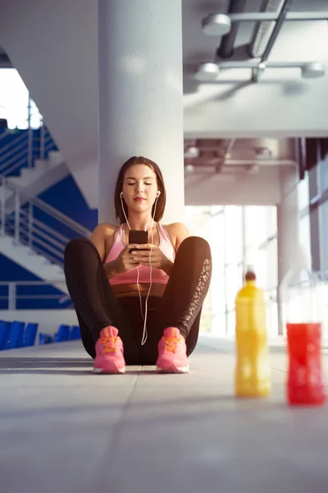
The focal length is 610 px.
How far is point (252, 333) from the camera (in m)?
1.169
